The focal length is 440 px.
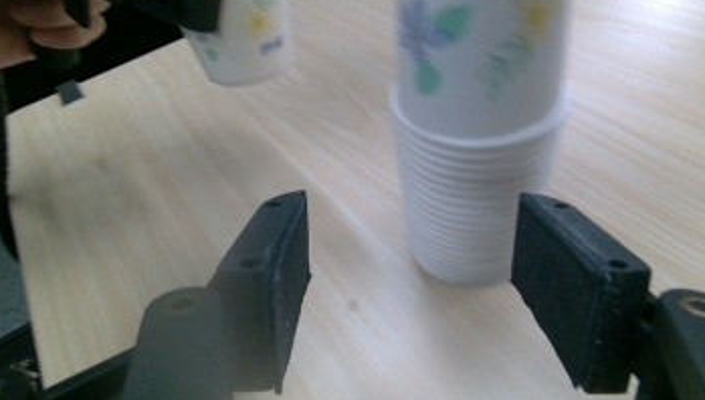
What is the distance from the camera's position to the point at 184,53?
18.79 inches

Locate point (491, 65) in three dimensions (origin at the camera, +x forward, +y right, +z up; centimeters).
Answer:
(14.1, 4.6, 4.4)

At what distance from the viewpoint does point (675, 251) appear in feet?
0.736

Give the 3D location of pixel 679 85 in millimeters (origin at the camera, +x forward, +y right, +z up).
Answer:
(310, 241, 84)

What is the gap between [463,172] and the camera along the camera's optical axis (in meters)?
0.172

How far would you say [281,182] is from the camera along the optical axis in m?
0.313

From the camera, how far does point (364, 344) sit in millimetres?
222

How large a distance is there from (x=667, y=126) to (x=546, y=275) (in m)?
0.269

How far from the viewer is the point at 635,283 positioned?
7.0 cm

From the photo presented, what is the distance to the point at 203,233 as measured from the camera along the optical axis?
29.4 cm

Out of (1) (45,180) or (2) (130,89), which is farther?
(2) (130,89)

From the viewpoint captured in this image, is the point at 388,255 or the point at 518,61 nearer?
the point at 518,61

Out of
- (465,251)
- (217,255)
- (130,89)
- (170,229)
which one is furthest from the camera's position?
(130,89)

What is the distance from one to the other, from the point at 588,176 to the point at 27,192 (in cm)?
41.8

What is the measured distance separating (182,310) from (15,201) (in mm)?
372

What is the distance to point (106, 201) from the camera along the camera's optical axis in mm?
334

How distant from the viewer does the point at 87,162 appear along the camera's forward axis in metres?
0.372

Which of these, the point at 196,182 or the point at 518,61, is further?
the point at 196,182

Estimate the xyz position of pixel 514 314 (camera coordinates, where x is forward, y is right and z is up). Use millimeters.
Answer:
(219, 82, -58)

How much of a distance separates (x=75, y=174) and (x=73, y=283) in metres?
0.118

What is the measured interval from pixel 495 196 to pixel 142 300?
8.38 inches

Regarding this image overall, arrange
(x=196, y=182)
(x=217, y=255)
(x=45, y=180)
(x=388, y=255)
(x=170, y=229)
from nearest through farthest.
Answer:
(x=388, y=255)
(x=217, y=255)
(x=170, y=229)
(x=196, y=182)
(x=45, y=180)

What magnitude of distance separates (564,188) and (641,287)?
21.4 centimetres
